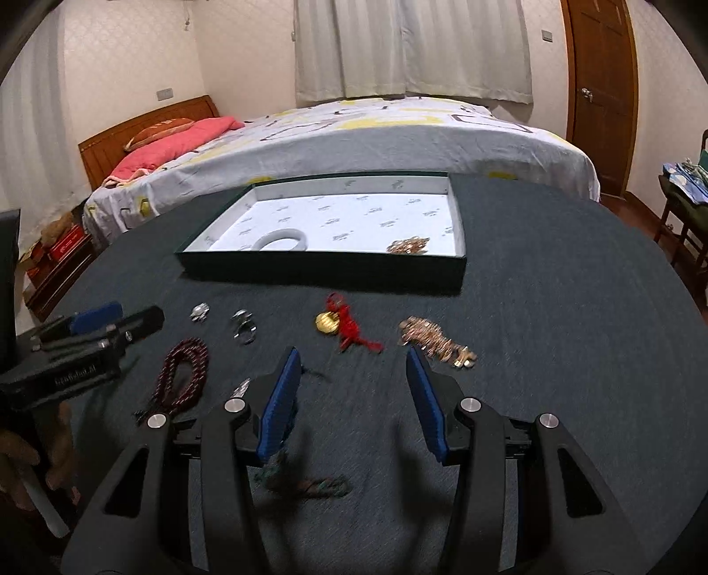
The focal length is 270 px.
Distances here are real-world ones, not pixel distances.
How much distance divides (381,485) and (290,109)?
226.1 cm

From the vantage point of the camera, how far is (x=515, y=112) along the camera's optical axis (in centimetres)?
139.3

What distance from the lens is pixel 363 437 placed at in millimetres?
146

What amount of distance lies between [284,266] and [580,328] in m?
0.28

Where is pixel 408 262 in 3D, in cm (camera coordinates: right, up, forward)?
(4.4, 1.8, 21.9)

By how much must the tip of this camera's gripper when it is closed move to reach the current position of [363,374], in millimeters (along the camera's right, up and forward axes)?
(6, -25, 51)

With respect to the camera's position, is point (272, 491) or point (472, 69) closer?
point (272, 491)

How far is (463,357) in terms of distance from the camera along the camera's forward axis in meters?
0.17

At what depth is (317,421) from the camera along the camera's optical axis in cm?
15.6

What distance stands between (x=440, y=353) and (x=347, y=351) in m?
0.07

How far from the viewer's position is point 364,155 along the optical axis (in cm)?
55.1

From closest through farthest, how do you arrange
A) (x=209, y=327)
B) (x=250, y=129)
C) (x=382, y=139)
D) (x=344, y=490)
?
1. (x=344, y=490)
2. (x=209, y=327)
3. (x=382, y=139)
4. (x=250, y=129)

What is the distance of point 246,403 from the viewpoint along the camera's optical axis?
74 mm

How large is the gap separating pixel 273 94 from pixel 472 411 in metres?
2.32

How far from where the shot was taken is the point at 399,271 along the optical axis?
228 millimetres

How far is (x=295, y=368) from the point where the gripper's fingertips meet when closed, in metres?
0.03

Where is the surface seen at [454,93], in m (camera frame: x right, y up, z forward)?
(0.657, 1.264, 1.377)

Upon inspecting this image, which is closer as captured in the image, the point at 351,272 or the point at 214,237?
the point at 351,272

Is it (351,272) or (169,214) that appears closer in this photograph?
(351,272)

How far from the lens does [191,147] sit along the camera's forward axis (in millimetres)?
1124

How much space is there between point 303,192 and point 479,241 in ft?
0.93

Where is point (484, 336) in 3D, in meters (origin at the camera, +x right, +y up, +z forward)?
(0.099, -0.039, 0.187)

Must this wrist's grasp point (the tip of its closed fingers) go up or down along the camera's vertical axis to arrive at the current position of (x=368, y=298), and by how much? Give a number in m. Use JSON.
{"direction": "up", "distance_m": 0.025}

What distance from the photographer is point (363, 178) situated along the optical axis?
38.7 centimetres

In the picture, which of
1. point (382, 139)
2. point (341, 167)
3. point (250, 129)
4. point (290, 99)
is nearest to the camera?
point (382, 139)

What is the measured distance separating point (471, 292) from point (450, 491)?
163 millimetres

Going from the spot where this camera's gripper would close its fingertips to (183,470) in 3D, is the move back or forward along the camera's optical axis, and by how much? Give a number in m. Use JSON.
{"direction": "back", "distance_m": 0.072}
